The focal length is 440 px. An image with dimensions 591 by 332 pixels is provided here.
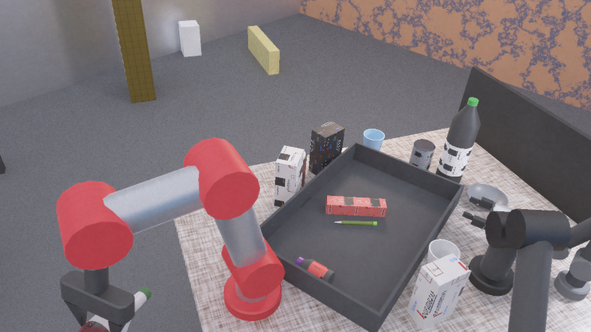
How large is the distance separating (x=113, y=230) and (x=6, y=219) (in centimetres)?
176.9

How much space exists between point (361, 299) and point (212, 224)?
0.48 meters

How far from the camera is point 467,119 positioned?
54.28 inches

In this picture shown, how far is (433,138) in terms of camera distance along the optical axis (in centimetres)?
175.8

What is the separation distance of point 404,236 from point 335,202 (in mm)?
229

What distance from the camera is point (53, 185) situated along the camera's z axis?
235.5 centimetres

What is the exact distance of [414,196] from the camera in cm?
146.0

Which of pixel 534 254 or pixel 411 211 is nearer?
pixel 534 254

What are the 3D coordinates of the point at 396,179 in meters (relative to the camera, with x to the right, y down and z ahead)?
(0.352, 0.045, 1.530)

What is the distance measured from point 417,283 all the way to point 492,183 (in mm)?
687

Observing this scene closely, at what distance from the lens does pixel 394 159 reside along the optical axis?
1.50 m

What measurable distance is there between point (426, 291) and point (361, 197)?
480 mm

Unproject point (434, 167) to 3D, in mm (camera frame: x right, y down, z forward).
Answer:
(506, 5, 1601)

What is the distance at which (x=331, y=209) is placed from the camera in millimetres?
1357

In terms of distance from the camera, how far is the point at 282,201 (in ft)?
4.50

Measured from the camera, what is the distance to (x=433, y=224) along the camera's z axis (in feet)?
4.45

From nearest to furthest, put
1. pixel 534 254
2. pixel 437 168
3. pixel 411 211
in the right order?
pixel 534 254
pixel 411 211
pixel 437 168

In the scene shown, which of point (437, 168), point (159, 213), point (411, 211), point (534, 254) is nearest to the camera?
point (159, 213)

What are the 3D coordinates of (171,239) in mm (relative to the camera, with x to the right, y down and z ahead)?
(-588, 349, 2089)

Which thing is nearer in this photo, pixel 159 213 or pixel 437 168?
pixel 159 213

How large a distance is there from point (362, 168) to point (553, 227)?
71.2 centimetres

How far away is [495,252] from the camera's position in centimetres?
110.9
